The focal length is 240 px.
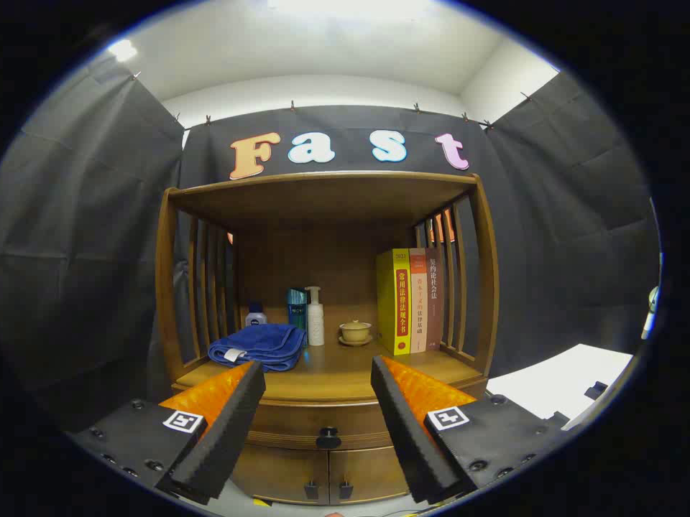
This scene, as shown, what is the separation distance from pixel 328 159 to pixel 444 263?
2.801 feet

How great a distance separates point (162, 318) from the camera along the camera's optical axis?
28.9 cm

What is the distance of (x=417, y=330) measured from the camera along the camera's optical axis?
0.491 m

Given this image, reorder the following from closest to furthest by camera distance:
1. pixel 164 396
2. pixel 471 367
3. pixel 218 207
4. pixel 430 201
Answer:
pixel 471 367
pixel 218 207
pixel 430 201
pixel 164 396

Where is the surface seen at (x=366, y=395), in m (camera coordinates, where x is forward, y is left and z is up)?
(0.300, -0.038, -0.236)

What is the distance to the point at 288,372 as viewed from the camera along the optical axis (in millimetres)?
391

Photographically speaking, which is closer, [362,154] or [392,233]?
[392,233]

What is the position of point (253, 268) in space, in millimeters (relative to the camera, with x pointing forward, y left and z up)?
(648, 266, -31)

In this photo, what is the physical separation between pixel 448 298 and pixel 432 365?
17.2 cm

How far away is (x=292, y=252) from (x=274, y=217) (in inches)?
6.19

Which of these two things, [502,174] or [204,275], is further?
[502,174]

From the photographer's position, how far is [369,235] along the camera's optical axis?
27.27 inches

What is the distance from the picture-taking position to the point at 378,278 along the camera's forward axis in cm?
65.0

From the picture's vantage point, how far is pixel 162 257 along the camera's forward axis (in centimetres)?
31.1

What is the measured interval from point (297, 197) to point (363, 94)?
135.1 cm

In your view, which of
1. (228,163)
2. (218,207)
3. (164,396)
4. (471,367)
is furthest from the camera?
(228,163)

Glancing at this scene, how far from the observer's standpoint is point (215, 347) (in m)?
0.388

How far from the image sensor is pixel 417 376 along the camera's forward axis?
0.356 feet

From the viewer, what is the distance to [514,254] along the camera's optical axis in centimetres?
99.3

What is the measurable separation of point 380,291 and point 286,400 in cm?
40.8

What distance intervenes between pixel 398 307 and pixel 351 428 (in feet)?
0.995

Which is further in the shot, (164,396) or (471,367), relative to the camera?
(164,396)

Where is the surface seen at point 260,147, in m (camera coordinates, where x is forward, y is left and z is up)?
(1.067, 0.430, 0.688)
